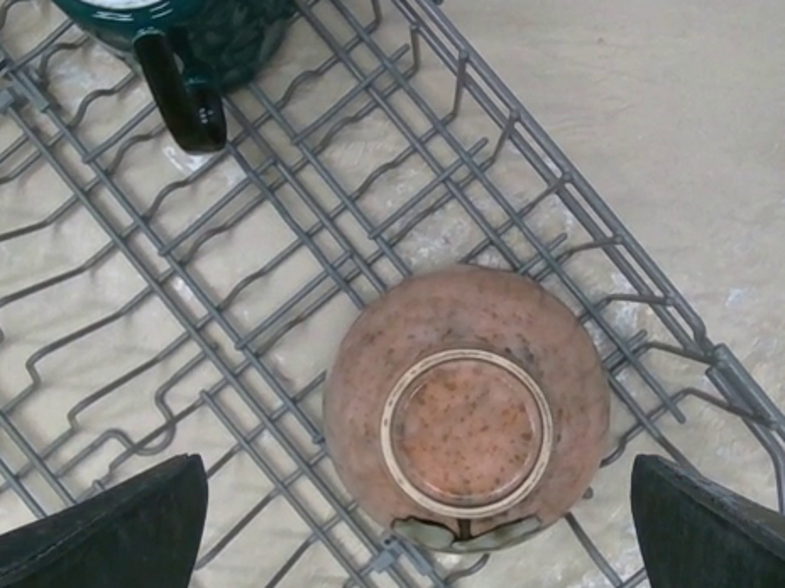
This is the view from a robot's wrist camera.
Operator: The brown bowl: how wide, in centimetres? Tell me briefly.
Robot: My estimate is 11.6cm.
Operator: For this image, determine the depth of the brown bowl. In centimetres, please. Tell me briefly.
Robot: It's about 28.3cm away.
